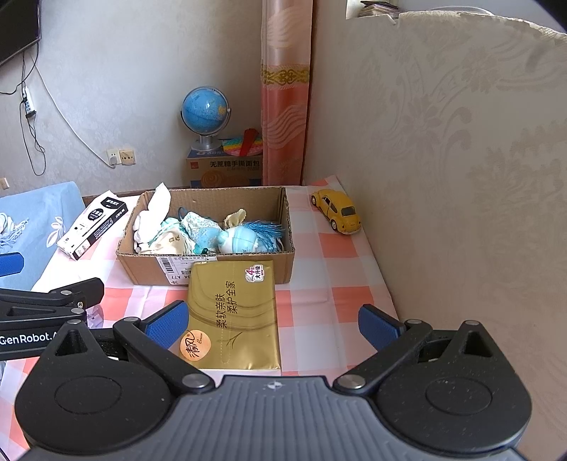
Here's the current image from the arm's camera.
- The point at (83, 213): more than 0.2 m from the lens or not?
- Yes
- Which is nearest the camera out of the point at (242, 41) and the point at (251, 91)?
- The point at (242, 41)
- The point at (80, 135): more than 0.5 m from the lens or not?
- Yes
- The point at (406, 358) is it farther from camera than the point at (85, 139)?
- No
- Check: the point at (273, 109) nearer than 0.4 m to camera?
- No
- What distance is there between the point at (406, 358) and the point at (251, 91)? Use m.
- 1.255 m
